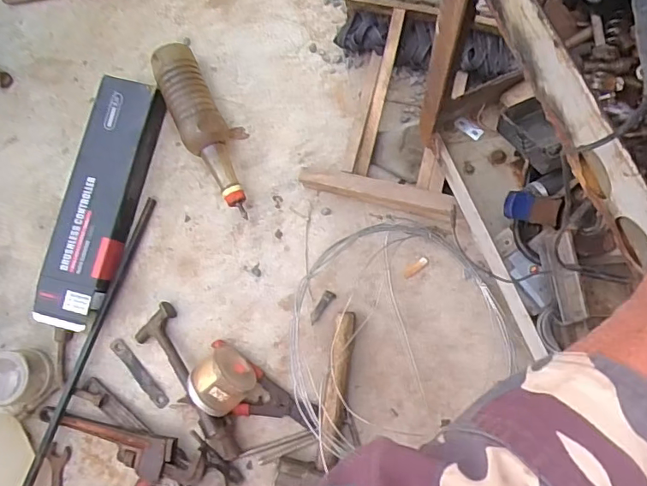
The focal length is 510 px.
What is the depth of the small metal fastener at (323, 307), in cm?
81.6
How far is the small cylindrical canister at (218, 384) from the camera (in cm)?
76.4
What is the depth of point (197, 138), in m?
0.790
